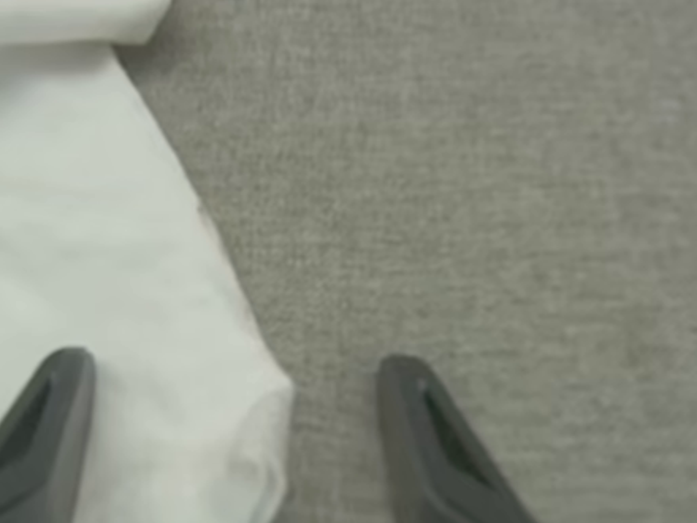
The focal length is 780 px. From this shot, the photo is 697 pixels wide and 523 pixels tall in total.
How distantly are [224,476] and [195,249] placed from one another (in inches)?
1.30

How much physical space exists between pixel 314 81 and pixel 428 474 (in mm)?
72

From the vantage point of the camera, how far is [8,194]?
0.354 ft

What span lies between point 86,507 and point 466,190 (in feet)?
0.22

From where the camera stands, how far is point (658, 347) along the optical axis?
3.98 inches

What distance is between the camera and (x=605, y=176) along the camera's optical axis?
11.9cm

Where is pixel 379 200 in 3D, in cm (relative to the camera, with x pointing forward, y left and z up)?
(11.4, -0.4, 0.9)

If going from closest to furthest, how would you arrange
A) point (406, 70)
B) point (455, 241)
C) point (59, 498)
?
point (59, 498), point (455, 241), point (406, 70)

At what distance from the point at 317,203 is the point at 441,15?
0.161 feet

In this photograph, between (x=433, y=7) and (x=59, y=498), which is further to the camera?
(x=433, y=7)

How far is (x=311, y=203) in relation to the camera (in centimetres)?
11.4

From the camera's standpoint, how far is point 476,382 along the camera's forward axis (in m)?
0.10

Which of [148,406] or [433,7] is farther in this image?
[433,7]

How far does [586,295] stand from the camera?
0.10m

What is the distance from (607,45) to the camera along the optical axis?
138 mm

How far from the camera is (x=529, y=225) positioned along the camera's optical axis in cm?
11.2

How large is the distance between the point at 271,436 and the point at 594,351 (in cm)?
4.2

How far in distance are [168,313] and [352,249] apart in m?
0.03

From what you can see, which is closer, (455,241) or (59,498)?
(59,498)

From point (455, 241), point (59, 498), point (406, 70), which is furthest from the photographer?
point (406, 70)

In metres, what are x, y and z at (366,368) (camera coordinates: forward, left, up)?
(0.098, -0.002, -0.013)

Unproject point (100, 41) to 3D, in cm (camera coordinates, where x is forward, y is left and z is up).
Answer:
(12.4, 4.0, 3.5)

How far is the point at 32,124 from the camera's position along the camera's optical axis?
0.12 m
